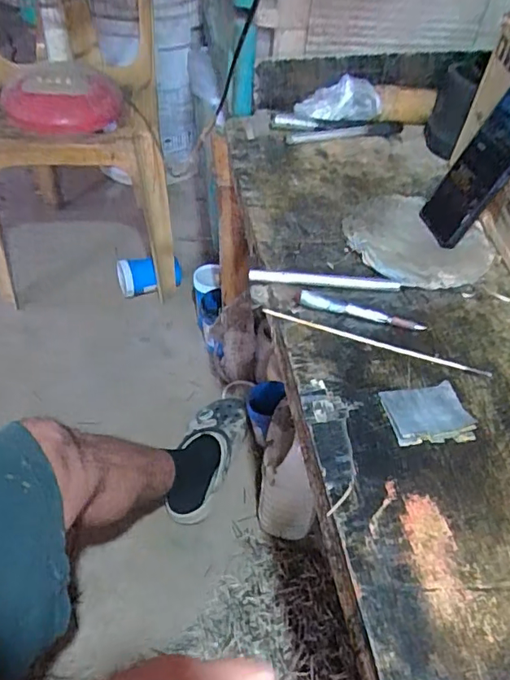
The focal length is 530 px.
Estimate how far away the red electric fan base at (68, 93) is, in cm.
105.6
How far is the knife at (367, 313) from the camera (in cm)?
53.4
